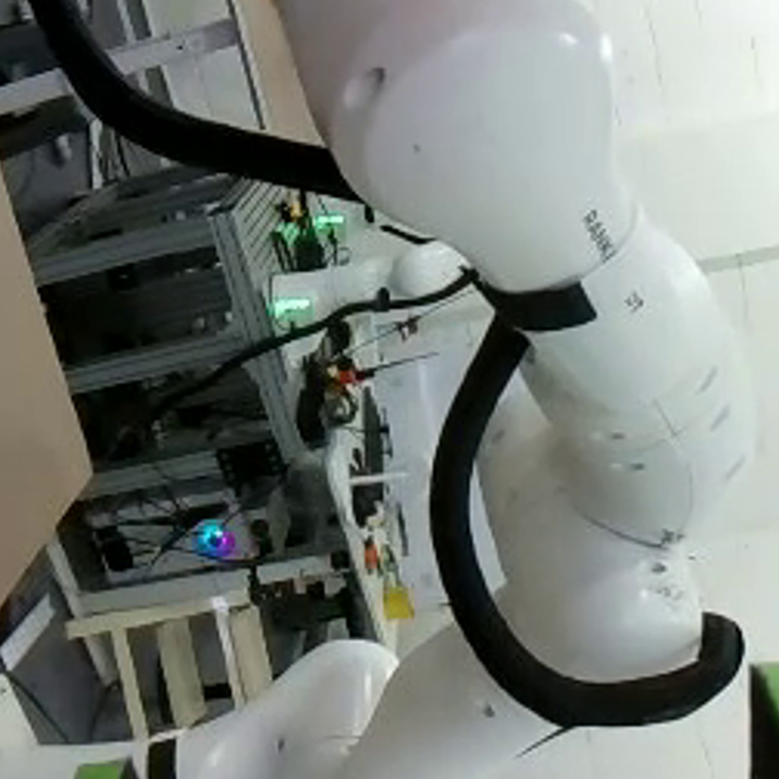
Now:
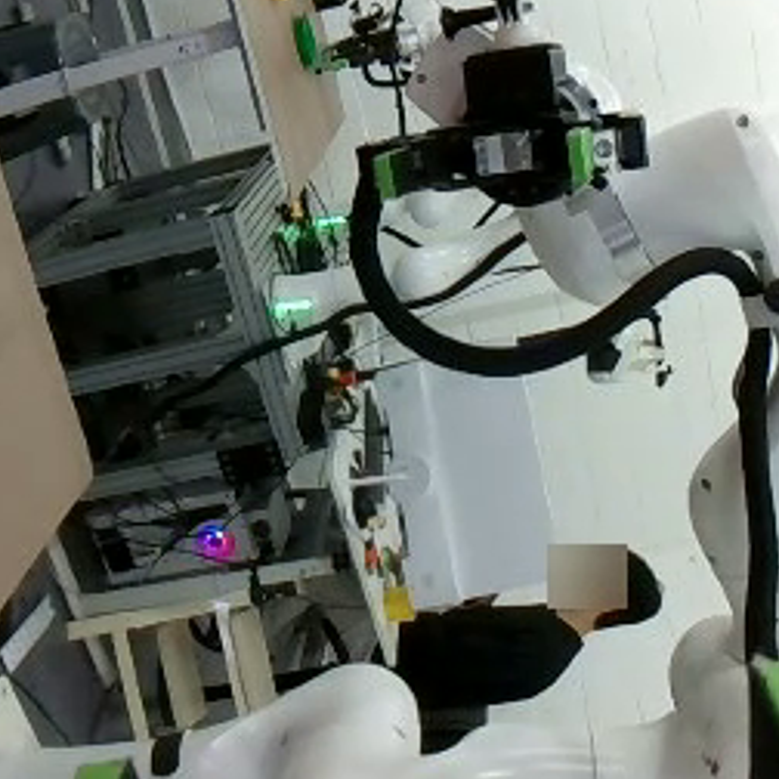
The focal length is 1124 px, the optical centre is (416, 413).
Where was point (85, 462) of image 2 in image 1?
[83, 460]
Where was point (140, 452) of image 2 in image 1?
[139, 451]
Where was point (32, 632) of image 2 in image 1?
[31, 630]
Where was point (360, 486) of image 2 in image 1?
[359, 485]
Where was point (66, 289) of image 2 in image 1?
[64, 287]
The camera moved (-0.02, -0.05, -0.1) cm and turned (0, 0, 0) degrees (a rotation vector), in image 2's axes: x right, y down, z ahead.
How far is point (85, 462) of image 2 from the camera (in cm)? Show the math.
In image 1: (83, 460)
Lens distortion: too large to triangulate
Depth by eye ~ 101.1 cm
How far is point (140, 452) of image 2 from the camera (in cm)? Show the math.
In image 1: (139, 451)
Lens distortion: small
With the camera's turn undone = (139, 451) rotated by (0, 0, 0) degrees = (139, 451)
Shift in x = 139 - 140 = -1 px, too small to triangulate
Depth by eye ~ 257.3 cm
